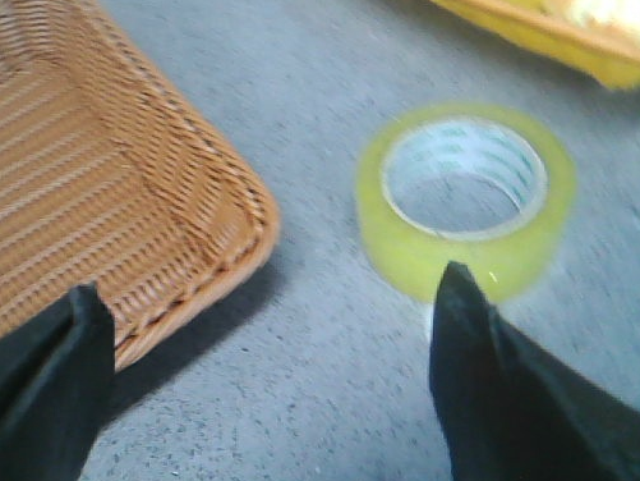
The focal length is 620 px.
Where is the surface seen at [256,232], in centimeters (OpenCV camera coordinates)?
(-3.1, -0.4, 30.2)

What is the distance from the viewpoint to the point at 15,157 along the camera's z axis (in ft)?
1.38

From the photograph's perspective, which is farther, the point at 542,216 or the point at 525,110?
the point at 525,110

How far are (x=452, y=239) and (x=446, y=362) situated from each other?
205 mm

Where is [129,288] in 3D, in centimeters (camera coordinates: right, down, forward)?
(-10.8, 2.7, 35.4)

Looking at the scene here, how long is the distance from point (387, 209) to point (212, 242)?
0.10 metres

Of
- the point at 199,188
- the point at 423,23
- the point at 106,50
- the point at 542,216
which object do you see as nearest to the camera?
the point at 542,216

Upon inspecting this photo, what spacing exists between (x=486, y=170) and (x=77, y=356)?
32.1 centimetres

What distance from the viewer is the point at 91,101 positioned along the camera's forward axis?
0.44 m

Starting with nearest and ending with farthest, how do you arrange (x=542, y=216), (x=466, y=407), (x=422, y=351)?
(x=466, y=407), (x=542, y=216), (x=422, y=351)

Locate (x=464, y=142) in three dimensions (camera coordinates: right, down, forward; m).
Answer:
(0.083, -0.056, 0.362)

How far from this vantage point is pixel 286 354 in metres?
0.34

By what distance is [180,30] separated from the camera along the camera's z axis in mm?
501

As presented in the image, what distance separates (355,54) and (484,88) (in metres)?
0.10

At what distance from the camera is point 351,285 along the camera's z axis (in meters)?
0.35

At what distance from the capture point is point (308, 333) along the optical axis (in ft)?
1.12

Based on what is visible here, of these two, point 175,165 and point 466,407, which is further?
point 175,165

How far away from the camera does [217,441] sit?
1.035ft

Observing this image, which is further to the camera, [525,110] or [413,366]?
[525,110]

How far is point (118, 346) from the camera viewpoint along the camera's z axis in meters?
0.27

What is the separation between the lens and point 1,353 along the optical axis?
3.27 inches

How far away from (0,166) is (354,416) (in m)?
0.29
